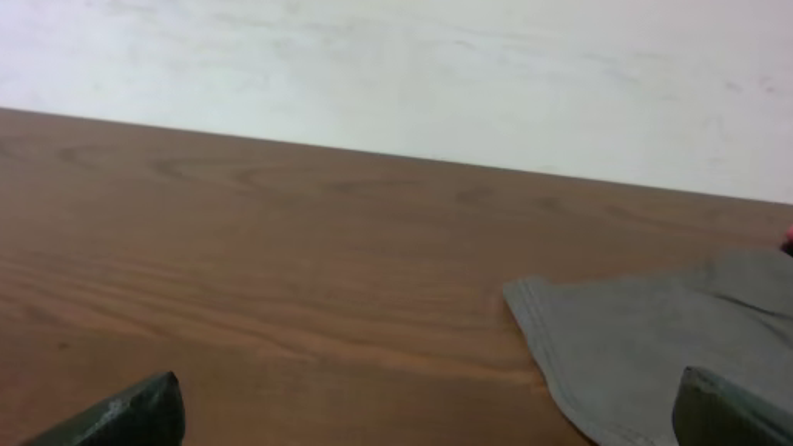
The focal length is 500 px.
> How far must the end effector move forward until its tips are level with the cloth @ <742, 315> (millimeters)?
240
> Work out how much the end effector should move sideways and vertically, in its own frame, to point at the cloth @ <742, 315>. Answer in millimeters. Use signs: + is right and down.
236, 142
